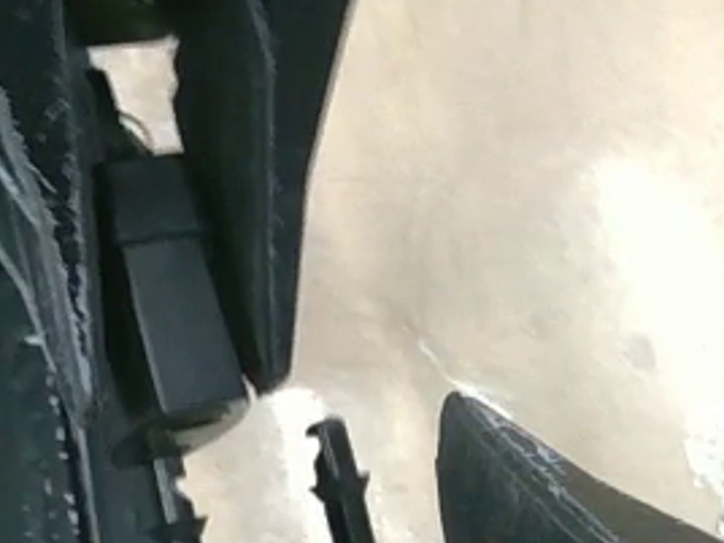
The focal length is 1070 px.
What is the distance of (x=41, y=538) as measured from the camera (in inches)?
15.44

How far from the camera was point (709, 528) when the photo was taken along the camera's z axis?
341 mm

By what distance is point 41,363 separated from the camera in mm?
424

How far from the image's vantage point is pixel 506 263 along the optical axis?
0.393 m

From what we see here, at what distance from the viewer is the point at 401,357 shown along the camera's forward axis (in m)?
0.389

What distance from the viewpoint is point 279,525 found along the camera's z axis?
1.230 ft

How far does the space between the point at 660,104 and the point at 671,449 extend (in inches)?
5.03

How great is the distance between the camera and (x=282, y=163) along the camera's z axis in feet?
0.590

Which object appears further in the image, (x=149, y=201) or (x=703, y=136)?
(x=703, y=136)

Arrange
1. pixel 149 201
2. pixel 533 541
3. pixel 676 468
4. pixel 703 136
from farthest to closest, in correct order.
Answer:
pixel 703 136
pixel 676 468
pixel 149 201
pixel 533 541

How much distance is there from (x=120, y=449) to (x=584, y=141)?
260mm

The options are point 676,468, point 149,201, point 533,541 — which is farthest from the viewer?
point 676,468

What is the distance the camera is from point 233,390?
183 mm

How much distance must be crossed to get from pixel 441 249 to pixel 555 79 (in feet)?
0.261

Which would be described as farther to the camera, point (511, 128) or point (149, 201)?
point (511, 128)

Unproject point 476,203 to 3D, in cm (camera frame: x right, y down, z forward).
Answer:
(4.1, -2.5, 40.6)

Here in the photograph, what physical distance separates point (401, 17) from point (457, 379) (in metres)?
0.159

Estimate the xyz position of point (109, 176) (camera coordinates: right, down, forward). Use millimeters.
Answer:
(-44, -17, 183)

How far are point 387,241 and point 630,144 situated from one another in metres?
0.094

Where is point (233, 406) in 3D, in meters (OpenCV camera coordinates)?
(-0.022, 0.023, 0.183)

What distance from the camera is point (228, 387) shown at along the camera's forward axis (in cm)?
18.2

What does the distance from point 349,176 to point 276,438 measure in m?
0.108

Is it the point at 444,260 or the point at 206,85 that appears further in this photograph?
the point at 444,260
